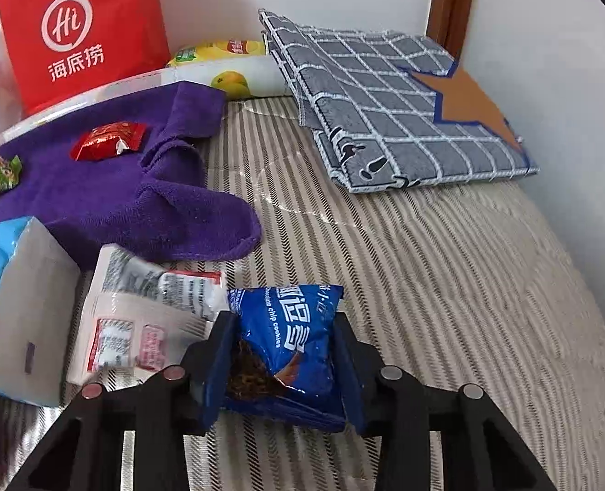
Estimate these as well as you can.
nearest pick (point (280, 92), the white packet located at (139, 310))	the white packet located at (139, 310)
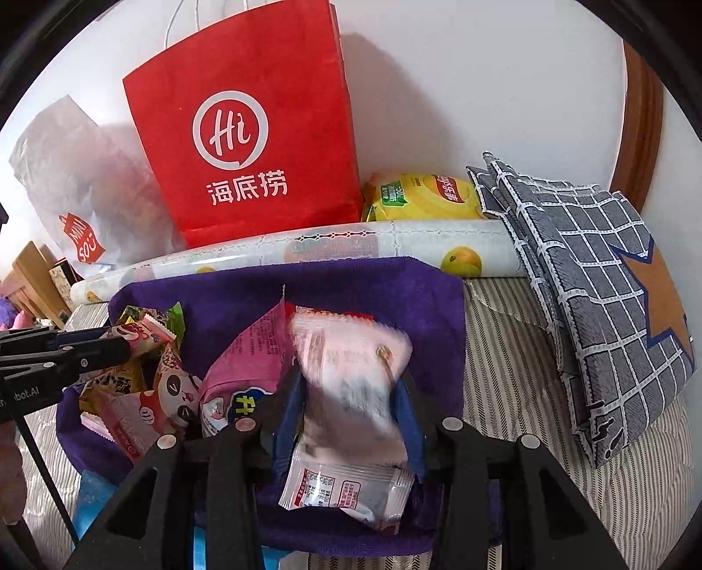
nearest pick (the magenta bag located at (245, 363), the pale pink packet located at (351, 372))	the pale pink packet
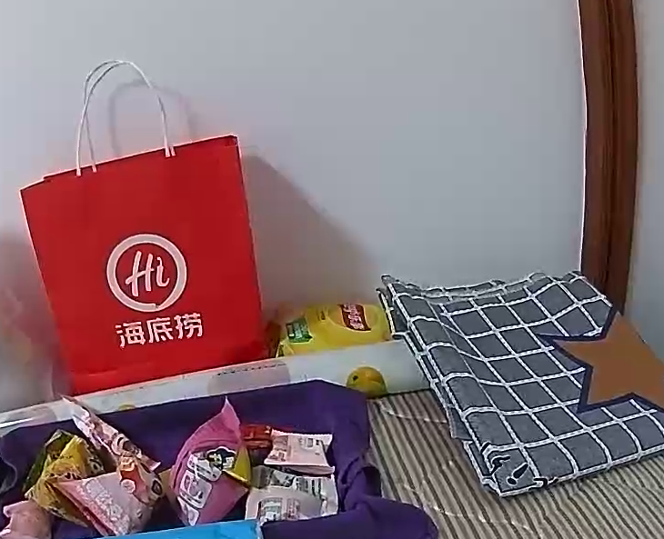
nearest pick (point (468, 362), the purple cloth located at (381, 529))	the purple cloth located at (381, 529)
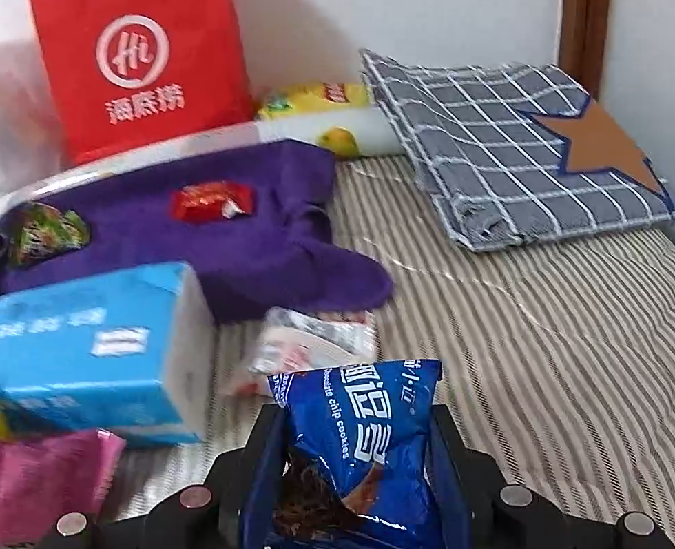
nearest pick (the red bag located at (141, 44), the striped bed located at (603, 354))	the striped bed
